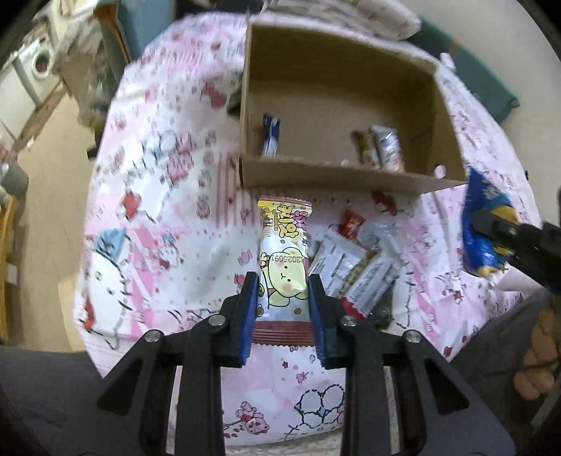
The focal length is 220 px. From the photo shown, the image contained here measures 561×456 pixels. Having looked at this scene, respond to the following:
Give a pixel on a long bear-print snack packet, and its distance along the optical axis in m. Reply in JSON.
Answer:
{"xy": [283, 253], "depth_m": 0.121}

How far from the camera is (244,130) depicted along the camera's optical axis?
0.156 m

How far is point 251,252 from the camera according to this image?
0.716ft

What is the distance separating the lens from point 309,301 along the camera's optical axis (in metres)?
0.108

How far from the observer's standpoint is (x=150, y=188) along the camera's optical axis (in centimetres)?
22.2

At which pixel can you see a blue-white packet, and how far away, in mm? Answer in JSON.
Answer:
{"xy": [270, 137], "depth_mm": 243}

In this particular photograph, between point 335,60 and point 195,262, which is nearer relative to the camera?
point 195,262

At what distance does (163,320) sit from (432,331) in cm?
31.6

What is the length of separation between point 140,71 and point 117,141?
20.0cm

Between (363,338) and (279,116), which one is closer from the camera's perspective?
(363,338)

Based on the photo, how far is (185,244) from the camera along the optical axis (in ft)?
0.683

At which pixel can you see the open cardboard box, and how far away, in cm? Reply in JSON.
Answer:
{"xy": [337, 175], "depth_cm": 19.8}

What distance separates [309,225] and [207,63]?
1.298ft

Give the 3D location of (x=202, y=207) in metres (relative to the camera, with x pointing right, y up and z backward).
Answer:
(-0.087, 0.019, -0.225)

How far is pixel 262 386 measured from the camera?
0.537 ft

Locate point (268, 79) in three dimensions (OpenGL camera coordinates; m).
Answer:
(-0.019, 0.215, -0.268)

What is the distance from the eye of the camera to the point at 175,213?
21.6 cm

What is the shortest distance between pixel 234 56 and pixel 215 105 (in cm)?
19.3

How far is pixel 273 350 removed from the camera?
180 mm

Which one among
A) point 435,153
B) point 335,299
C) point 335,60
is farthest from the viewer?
point 435,153
